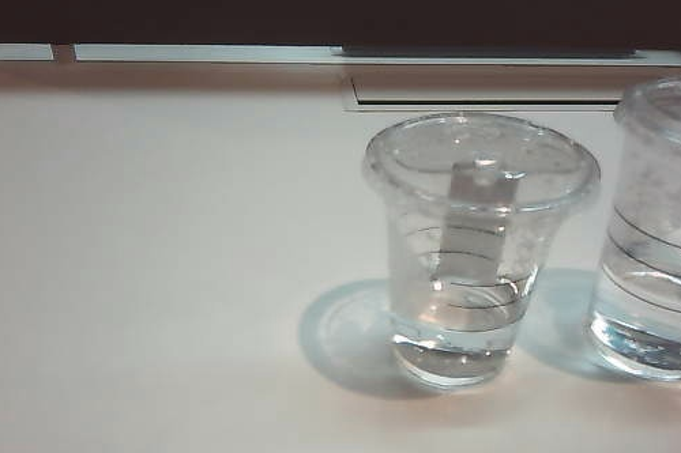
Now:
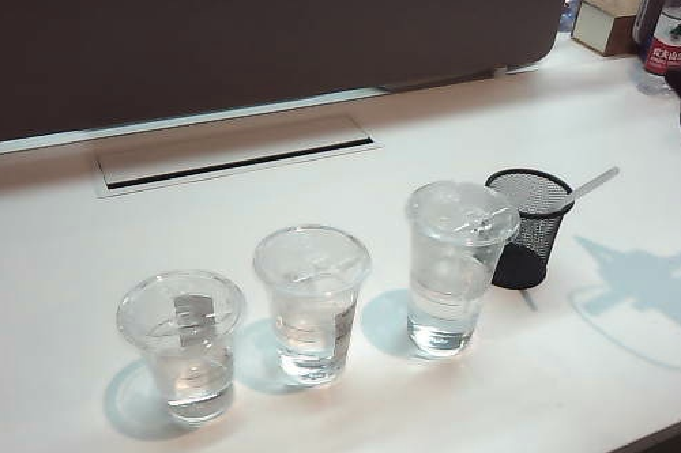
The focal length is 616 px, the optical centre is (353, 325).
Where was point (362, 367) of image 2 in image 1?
out of view
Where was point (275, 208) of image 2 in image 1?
hidden
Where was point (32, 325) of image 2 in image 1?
[231, 215]
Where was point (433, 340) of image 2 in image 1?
out of view
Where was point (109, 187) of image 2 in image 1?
[360, 103]
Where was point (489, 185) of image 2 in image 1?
out of view
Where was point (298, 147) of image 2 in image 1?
[608, 97]
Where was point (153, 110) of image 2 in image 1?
[427, 36]
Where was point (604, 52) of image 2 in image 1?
out of view
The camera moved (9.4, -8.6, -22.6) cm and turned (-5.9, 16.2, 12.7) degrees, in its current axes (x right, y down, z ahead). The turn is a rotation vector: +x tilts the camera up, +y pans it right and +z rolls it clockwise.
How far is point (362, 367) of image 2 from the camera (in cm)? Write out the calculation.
Same point in image 1: out of view, so can't triangulate
Depth by eye: about 58.8 cm
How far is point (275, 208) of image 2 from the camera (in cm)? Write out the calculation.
Same point in image 1: hidden, so can't triangulate
Depth by eye: about 77.8 cm
